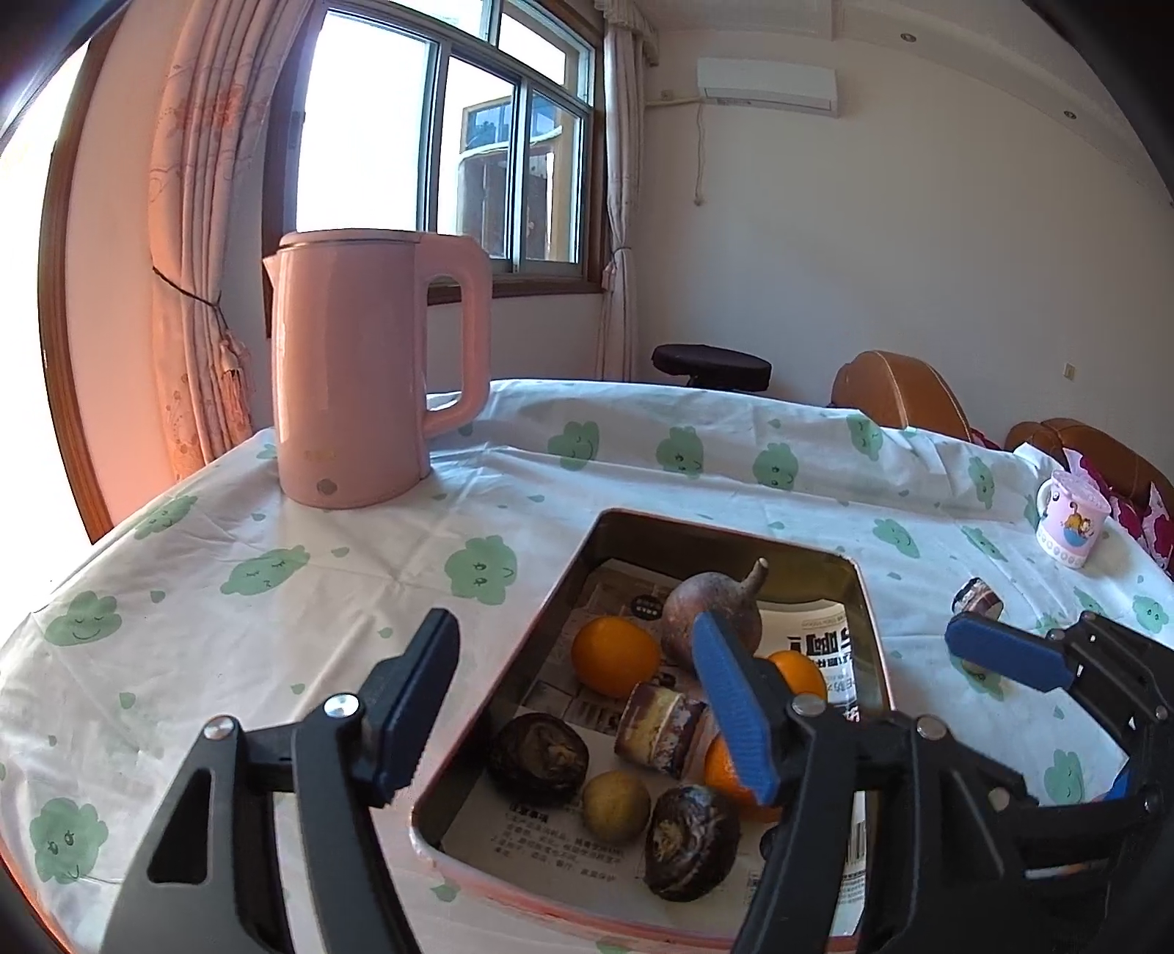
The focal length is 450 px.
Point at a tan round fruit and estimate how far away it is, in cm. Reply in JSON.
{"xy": [617, 803], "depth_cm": 12.3}
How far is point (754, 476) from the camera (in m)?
0.389
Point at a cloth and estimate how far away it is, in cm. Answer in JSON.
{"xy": [250, 604], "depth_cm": 21.6}
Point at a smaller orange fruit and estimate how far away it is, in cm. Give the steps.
Position in the image: (613, 654)
Edge pixels: (590, 688), (637, 625)
Size in pixels = √((637 - 590)² + (688 - 625)²) = 79 px
True size ≈ 3.4 cm
Distance = focal length · true size / size in pixels = 450 · 3.4 / 79 = 19.4 cm
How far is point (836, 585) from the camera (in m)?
0.218
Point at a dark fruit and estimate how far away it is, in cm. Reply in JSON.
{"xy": [536, 759], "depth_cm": 13.6}
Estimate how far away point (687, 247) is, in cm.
217.7
